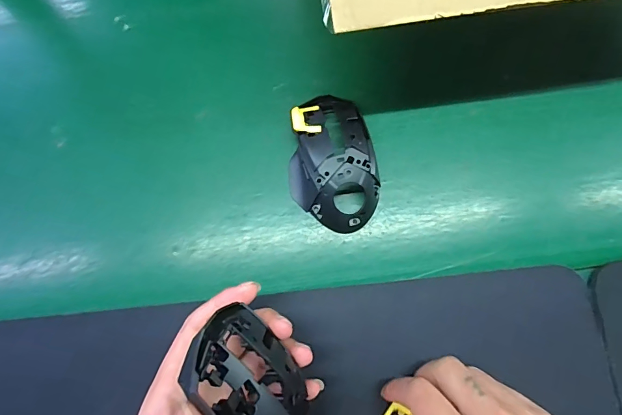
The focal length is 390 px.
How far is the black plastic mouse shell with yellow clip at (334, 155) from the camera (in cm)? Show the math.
Opposite edges: (333, 95), (333, 231)
Actual size ≈ 11.5 cm
Size in pixels = 231 − 95 = 136 px
Depth = focal length × actual size ÷ size in pixels = 390 × 11.5 ÷ 136 = 33.0 cm
